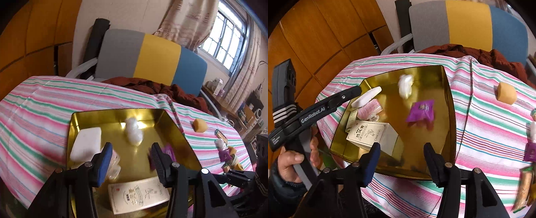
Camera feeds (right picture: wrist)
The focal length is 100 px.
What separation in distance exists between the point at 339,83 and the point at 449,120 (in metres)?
0.66

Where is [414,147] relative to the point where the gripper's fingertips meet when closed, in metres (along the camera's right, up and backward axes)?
(0.027, -0.027, -0.079)

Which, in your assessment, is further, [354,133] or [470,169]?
[354,133]

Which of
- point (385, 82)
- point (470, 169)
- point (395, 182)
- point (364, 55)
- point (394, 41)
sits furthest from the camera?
point (394, 41)

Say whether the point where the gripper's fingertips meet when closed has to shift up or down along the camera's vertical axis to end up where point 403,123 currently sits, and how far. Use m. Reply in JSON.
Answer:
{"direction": "up", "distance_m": 0.023}

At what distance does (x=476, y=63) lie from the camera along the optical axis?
0.29 meters

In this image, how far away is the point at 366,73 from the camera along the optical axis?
18.68 inches

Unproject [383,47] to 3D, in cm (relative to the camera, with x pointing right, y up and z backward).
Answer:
(-23.7, 92.2, -111.7)

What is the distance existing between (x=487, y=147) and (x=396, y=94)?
0.28 metres

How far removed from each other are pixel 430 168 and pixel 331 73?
1044 mm

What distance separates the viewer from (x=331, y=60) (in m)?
0.68

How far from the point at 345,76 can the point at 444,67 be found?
596mm

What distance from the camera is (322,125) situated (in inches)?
14.78

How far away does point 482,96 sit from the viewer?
8.51 inches

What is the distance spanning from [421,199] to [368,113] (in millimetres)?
235

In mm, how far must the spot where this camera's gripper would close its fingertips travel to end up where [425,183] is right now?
101

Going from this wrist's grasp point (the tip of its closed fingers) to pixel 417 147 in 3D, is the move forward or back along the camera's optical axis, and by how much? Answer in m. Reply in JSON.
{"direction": "forward", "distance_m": 0.078}

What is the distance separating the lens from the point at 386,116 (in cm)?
27.8

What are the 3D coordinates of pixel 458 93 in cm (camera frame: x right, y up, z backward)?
(15.1, 6.4, -24.0)

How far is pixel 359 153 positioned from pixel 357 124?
8.3 cm

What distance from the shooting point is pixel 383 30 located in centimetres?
99.4

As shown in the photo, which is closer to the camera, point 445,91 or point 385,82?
point 445,91

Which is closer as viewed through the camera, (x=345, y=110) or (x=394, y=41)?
(x=345, y=110)

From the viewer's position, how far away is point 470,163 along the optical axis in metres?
0.15

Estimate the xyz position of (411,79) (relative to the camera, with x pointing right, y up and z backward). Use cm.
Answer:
(2.8, 10.7, -27.5)

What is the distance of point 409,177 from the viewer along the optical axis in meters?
0.13

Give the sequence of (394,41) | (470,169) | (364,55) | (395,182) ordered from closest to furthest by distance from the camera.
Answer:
(470,169)
(395,182)
(364,55)
(394,41)
